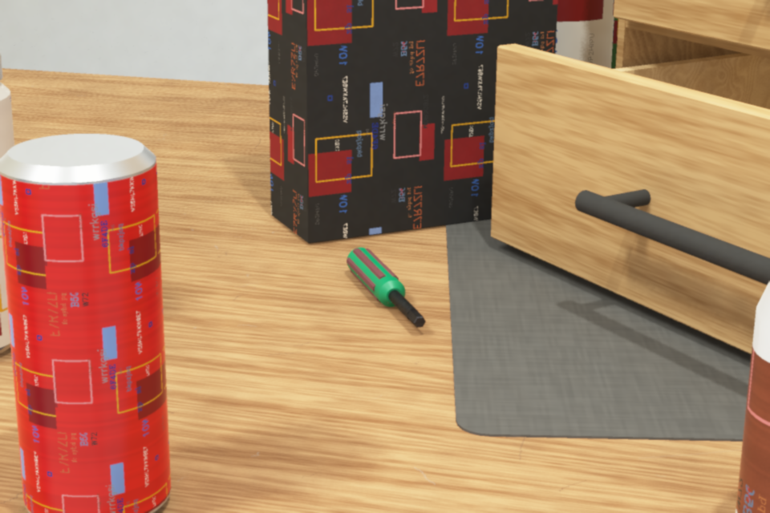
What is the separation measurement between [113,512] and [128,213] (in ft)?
0.35

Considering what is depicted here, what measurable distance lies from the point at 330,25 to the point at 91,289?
1.122 feet

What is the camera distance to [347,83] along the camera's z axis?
30.85 inches

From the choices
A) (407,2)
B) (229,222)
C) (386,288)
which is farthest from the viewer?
(229,222)

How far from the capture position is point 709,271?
0.65 m

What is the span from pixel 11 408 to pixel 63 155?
169 millimetres

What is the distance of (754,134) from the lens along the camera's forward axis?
24.10 inches

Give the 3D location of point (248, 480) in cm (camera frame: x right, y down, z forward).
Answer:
(-5.2, 8.5, 53.5)

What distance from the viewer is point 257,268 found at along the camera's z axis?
30.18 inches

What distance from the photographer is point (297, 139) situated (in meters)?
0.80

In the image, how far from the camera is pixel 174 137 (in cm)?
104.3

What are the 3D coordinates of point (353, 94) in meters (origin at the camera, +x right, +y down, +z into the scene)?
(-0.018, -0.091, 0.787)

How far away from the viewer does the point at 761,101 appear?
2.849ft

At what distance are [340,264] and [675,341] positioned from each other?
19.8cm

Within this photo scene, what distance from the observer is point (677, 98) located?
2.130ft

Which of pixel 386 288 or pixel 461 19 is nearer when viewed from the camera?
pixel 386 288

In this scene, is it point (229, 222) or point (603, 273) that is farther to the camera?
point (229, 222)
